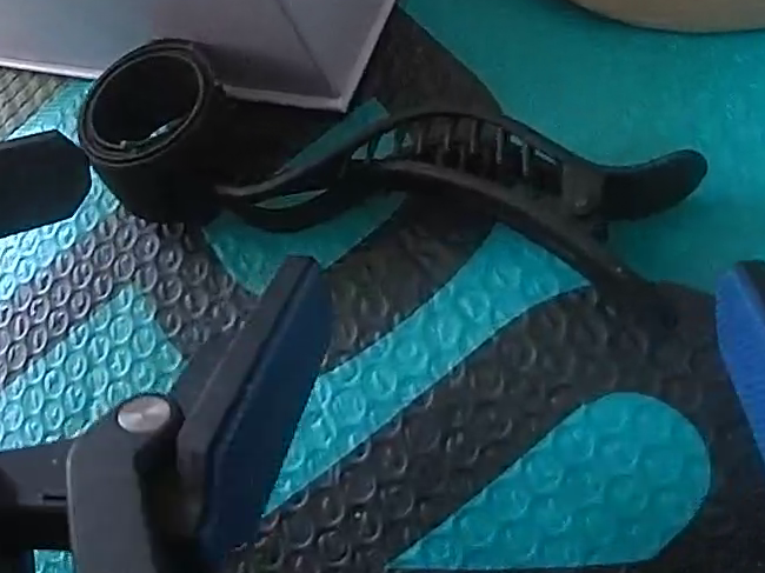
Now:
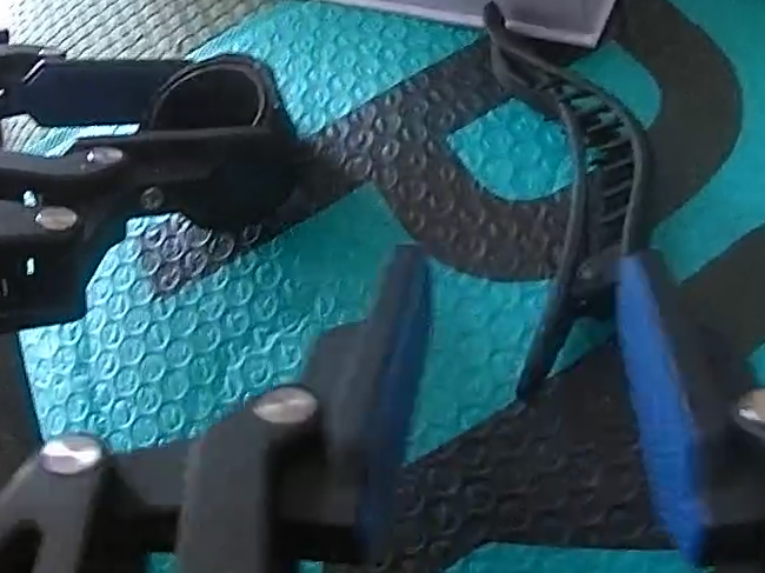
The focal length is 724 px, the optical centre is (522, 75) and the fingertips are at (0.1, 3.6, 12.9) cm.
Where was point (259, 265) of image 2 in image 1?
[47, 373]
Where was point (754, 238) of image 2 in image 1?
[516, 328]
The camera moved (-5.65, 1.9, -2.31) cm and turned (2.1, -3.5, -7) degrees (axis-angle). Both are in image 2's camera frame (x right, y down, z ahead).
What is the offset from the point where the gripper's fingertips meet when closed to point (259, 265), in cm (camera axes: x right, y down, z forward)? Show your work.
Match in image 1: (47, 373)
Lens distortion: too large to triangulate
Depth by eye ~ 17.8 cm
Right of the camera ~ -7.0 cm
Down from the camera ~ 5.0 cm
Offset = (right, down, depth) - fingertips = (-7.0, 5.0, 17.8) - (0.1, 3.6, 12.9) = (-7.1, 1.4, 4.9) cm
Between the fingers? no
